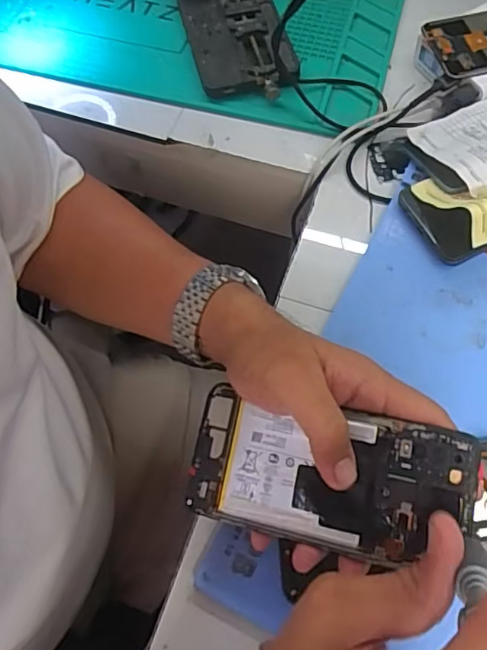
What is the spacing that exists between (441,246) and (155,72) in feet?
0.997

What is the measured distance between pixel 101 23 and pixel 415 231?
375 millimetres

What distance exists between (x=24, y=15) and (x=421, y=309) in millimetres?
473

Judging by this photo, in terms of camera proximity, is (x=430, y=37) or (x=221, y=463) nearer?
(x=221, y=463)

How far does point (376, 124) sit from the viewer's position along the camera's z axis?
1.431 ft

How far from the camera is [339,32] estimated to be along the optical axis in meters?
0.500

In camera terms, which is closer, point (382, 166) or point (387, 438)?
point (387, 438)

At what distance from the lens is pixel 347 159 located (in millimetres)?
448

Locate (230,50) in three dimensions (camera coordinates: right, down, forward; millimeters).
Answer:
(-11, -251, 484)

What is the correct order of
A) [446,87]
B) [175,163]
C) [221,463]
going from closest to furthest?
[221,463] → [446,87] → [175,163]

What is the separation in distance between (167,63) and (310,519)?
1.334 feet

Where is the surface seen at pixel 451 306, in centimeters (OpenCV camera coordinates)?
(15.2, -1.4, 38.8)

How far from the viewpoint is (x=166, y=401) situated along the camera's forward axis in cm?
56.9

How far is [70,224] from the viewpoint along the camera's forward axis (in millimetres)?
420

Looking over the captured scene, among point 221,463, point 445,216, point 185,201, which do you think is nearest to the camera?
point 221,463

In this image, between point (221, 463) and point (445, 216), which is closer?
point (221, 463)

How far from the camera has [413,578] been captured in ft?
0.762

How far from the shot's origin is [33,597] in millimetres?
408

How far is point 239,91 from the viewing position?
0.471m

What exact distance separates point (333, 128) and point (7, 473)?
34.1 centimetres

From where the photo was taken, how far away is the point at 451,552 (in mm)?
229

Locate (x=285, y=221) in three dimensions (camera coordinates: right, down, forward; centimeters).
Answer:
(4.2, -10.1, 52.4)

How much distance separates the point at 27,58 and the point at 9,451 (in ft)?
1.169
